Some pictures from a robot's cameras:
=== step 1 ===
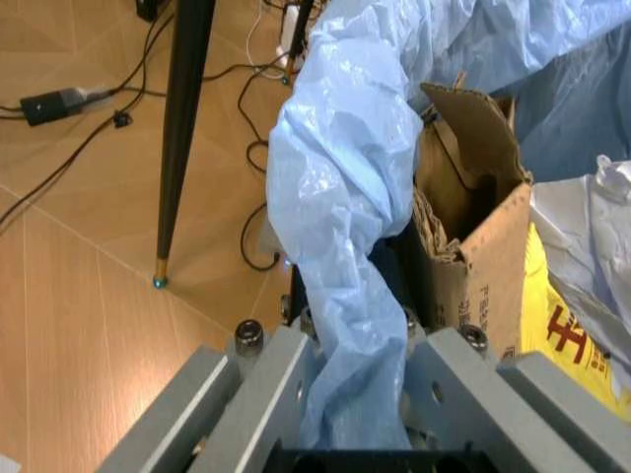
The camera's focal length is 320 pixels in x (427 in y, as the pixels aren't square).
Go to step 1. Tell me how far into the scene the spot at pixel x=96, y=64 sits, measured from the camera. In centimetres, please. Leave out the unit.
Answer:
100.4
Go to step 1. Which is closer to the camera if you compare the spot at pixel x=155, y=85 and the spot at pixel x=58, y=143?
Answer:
spot at pixel x=58, y=143
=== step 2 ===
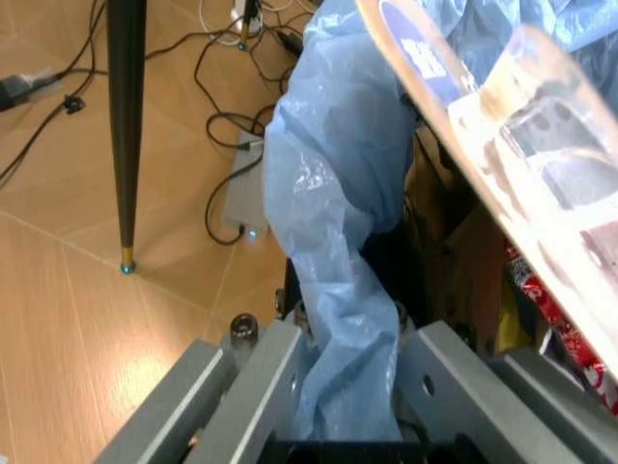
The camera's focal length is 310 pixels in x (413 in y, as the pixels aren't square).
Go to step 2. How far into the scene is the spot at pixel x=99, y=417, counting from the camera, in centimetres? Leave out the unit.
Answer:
66.6
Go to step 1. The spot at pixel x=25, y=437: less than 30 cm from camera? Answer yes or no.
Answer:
No
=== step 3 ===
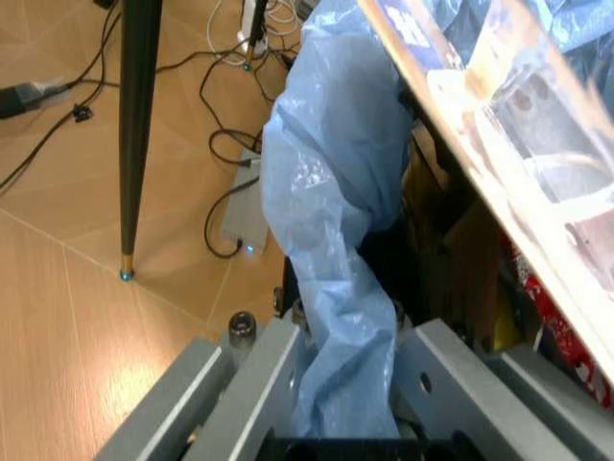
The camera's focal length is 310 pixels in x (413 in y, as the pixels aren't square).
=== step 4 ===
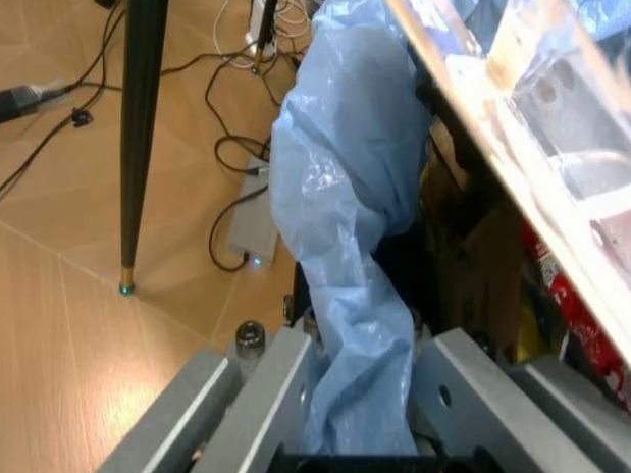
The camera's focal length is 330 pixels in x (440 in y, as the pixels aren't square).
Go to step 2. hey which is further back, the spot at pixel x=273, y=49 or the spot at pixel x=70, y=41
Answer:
spot at pixel x=273, y=49
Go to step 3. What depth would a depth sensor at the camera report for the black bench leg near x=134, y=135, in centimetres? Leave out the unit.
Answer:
50.0
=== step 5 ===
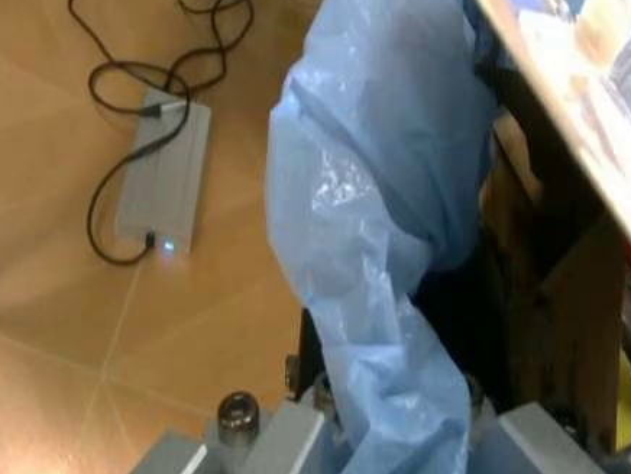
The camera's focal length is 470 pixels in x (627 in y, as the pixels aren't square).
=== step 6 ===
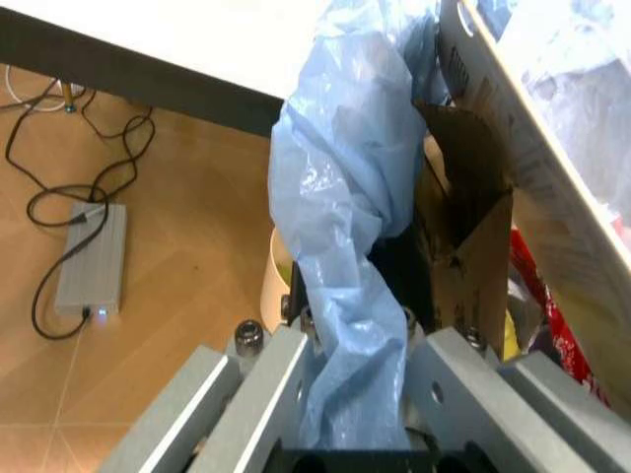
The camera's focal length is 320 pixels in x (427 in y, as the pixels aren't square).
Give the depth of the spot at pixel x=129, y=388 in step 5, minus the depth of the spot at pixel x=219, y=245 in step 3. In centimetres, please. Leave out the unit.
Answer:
-14.6
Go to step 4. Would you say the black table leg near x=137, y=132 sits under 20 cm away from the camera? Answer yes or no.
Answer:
No
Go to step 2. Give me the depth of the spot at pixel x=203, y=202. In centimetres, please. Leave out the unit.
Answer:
91.9
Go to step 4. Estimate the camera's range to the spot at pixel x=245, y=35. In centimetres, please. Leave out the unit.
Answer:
130.9
